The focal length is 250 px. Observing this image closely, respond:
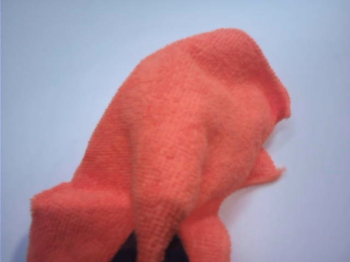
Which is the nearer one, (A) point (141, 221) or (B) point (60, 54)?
(A) point (141, 221)

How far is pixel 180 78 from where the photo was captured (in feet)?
0.323

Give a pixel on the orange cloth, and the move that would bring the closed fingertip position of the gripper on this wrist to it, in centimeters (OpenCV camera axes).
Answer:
(186, 158), offset (1.2, -2.8, -0.6)

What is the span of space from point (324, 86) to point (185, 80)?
134 mm

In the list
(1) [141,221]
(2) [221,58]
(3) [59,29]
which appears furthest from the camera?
(3) [59,29]

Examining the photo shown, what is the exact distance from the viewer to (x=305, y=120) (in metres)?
0.173

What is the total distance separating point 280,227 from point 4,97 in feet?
0.666

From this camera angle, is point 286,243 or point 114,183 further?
point 286,243

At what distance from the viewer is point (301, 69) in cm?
18.8

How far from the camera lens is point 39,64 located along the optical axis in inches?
7.37

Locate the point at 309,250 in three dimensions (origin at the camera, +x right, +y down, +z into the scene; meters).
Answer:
(0.074, 0.069, 0.143)

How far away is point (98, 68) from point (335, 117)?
0.174 meters

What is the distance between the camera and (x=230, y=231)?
14.6 centimetres

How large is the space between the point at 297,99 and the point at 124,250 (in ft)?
0.508

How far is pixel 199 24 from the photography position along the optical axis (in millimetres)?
203

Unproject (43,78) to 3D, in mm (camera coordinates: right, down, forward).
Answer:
(-99, -39, 183)

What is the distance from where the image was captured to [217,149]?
10.5 centimetres

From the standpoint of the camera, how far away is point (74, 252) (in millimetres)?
96
